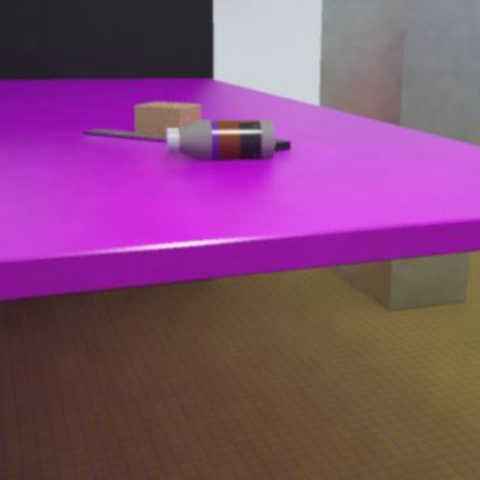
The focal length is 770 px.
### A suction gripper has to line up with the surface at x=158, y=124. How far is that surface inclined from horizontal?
90 degrees

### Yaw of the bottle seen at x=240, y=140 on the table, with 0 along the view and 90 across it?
82 degrees

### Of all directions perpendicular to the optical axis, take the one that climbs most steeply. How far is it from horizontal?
74 degrees

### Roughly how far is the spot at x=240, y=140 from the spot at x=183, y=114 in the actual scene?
22.2 cm

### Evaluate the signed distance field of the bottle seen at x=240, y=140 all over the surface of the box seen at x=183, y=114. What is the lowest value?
16.3 cm

